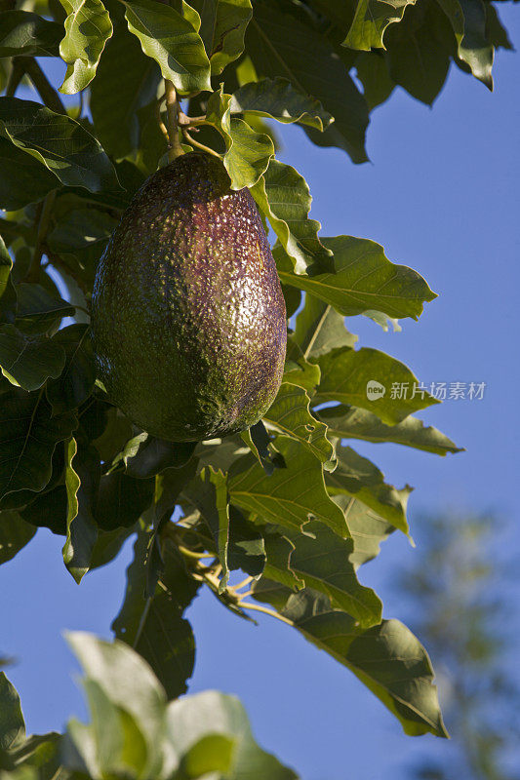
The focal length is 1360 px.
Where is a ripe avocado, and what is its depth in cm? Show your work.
Location: (189, 306)
Endpoints: (185, 154), (193, 439)
Size in the image = sqrt((193 - 185)^2 + (439 - 154)^2) = 285 px
Actual size ≈ 10.5 cm
Distance from the camera = focal length * actual size / size in the image = 1360 * 10.5 / 285 = 50.1 cm
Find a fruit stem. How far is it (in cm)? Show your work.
Location: (172, 121)
Endpoints: (169, 79), (176, 159)
Size in the image = sqrt((176 - 169)^2 + (159 - 79)^2) = 80 px
Actual size ≈ 3.2 cm
Distance from the camera = focal length * actual size / size in the image = 1360 * 3.2 / 80 = 54.4 cm
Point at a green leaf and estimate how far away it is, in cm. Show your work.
Location: (369, 656)
Endpoints: (260, 582), (447, 734)
Size in the image = sqrt((447 - 260)^2 + (734 - 582)^2) = 241 px
Actual size ≈ 11.3 cm
Distance from the camera = focal length * actual size / size in the image = 1360 * 11.3 / 241 = 63.8 cm
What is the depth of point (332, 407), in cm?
65.0
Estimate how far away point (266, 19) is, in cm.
69.3
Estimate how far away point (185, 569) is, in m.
0.642
